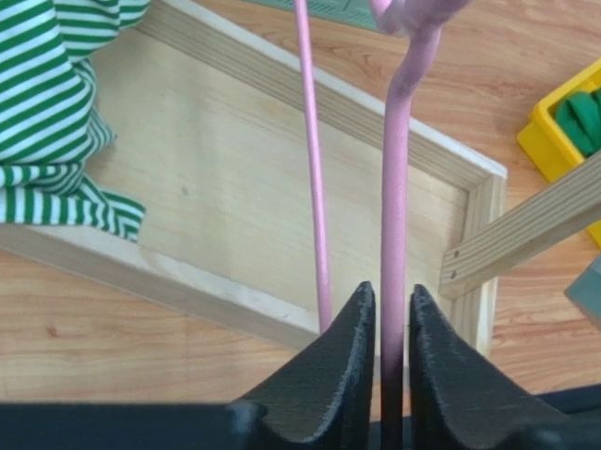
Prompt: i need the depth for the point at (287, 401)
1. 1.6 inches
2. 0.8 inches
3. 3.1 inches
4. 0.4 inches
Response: 3.

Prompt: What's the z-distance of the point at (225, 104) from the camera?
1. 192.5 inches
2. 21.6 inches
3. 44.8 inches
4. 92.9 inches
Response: 2.

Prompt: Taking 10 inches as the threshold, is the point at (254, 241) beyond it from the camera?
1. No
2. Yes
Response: 2.

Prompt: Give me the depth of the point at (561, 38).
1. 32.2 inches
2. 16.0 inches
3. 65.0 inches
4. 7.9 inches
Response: 1.

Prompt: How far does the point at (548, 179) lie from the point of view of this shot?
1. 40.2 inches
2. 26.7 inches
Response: 2.

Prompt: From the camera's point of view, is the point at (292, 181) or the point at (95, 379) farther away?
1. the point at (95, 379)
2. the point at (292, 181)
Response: 2.

